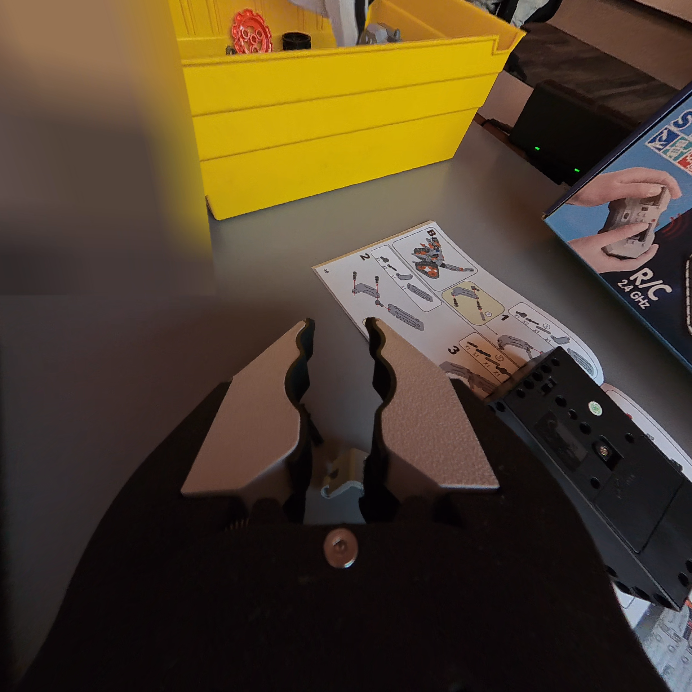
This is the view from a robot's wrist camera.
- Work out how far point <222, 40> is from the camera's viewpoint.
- 290mm
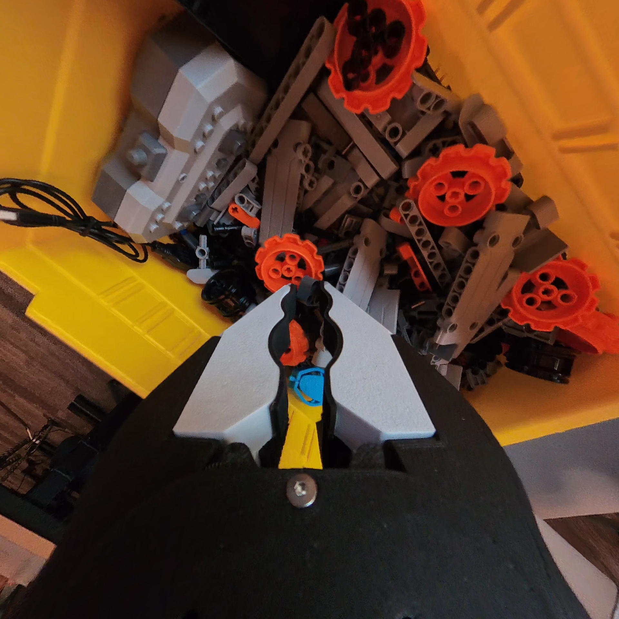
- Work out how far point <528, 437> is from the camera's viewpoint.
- 163mm
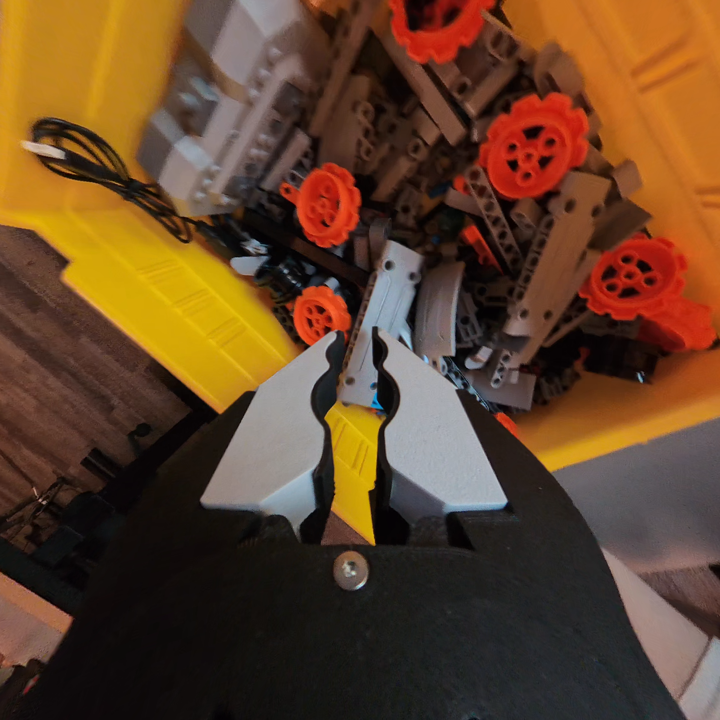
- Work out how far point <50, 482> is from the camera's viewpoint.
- 2248mm
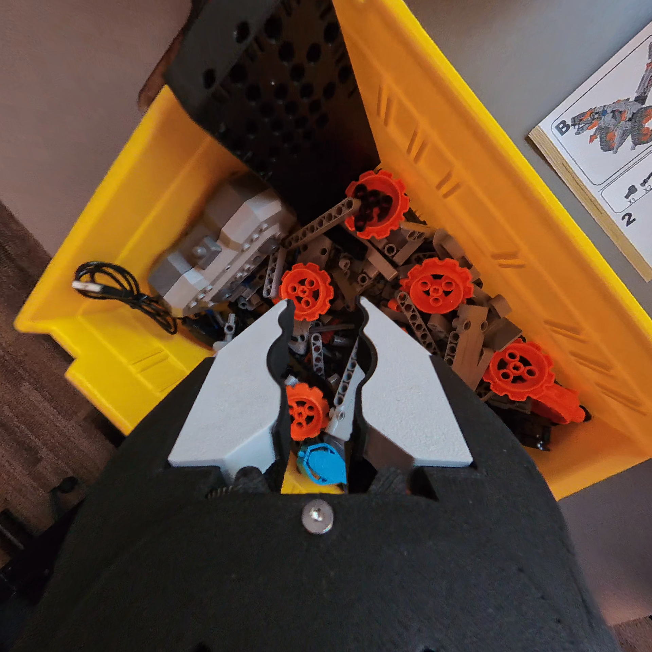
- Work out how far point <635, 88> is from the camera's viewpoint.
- 155mm
